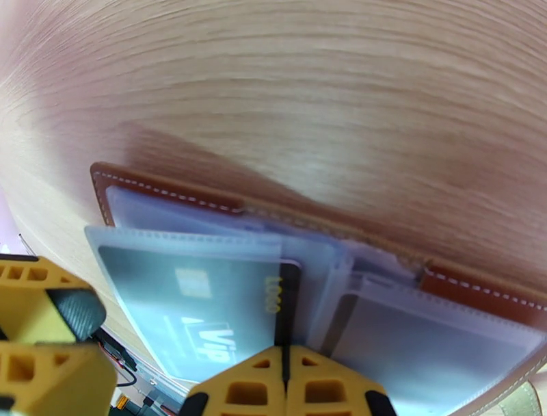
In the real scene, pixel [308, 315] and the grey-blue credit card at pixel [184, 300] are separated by 0.035 metres, point to point.
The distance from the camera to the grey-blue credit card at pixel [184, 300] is 0.076 metres.
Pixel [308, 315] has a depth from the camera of 0.073 metres.
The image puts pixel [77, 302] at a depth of 0.083 metres.
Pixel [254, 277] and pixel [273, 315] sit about 0.015 metres from each other.
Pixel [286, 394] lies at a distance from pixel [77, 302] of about 0.082 metres.
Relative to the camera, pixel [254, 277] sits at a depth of 0.068 metres.
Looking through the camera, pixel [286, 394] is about 0.063 metres away.
